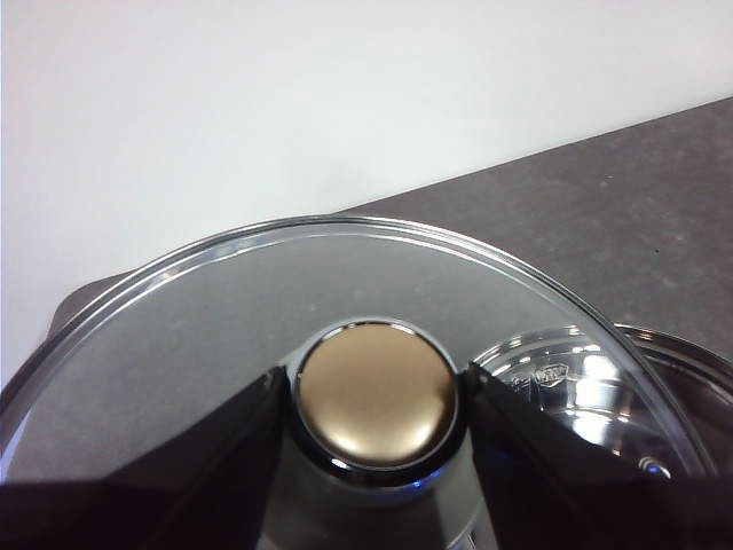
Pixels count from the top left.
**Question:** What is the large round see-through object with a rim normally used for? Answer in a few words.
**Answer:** covering a pot or pan

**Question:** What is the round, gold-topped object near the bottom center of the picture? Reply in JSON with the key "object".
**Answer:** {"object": "knob"}

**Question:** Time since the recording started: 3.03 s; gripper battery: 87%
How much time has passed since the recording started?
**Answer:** 3.03 seconds have passed since the recording started.

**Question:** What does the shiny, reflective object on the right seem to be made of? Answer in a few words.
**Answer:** polished metal

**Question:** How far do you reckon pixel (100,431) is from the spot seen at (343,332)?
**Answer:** Approximately 0.104 m.

